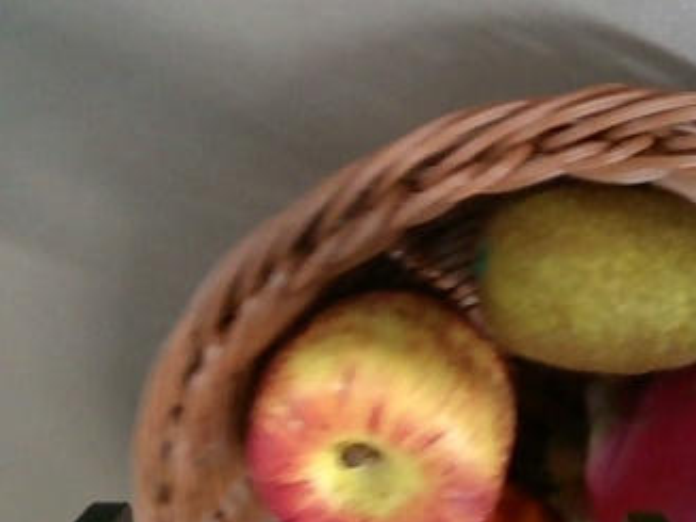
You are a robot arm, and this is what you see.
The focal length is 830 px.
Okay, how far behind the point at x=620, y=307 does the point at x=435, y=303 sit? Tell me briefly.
Just about 4.3 centimetres.
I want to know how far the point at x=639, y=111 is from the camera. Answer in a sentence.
It's 16.7 centimetres away.
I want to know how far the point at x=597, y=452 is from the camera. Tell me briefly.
Roughly 21.5 centimetres.
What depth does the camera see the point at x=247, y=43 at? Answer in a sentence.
It's about 23.3 centimetres away.
